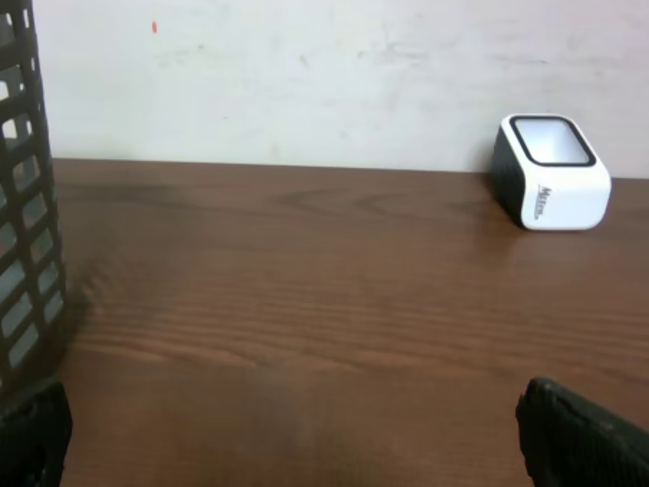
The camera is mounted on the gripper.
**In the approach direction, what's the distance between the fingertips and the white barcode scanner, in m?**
0.359 m

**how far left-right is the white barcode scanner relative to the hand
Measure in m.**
right: 0.250 m

